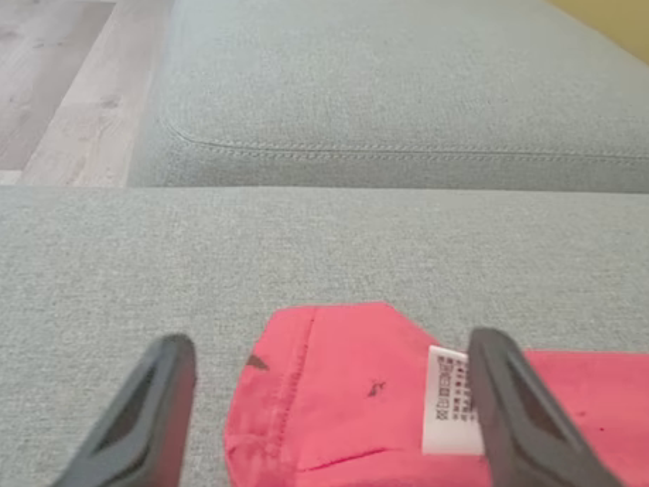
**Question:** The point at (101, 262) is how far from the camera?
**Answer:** roughly 31.8 cm

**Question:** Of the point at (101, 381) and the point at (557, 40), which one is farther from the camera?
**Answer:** the point at (557, 40)

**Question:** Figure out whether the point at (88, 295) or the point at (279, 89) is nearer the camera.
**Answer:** the point at (88, 295)

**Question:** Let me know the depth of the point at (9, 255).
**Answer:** roughly 32.0 cm

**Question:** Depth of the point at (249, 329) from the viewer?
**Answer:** roughly 27.4 cm

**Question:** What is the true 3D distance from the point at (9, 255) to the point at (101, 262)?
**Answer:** roughly 4.4 cm

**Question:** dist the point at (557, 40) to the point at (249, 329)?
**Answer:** roughly 63.6 cm

